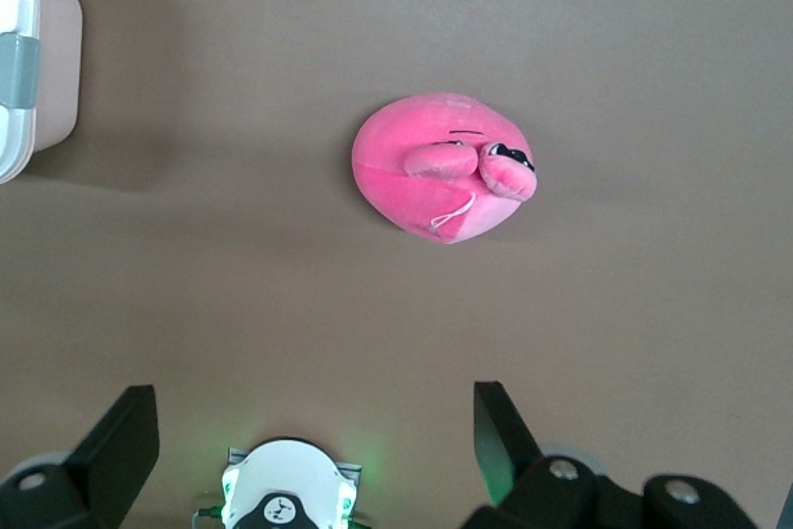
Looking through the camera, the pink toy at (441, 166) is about 450 millimetres away.
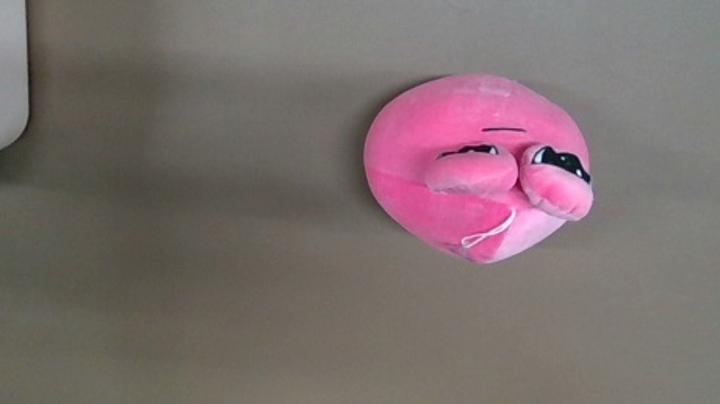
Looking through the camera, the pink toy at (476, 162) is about 395 millimetres away.
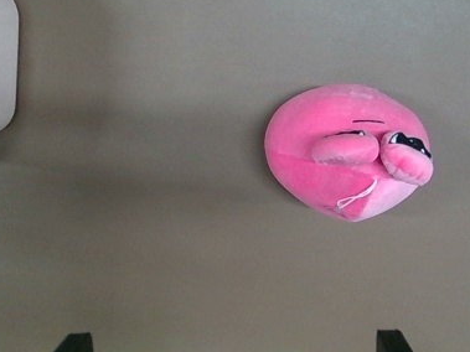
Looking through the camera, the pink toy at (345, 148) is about 434 millimetres away.
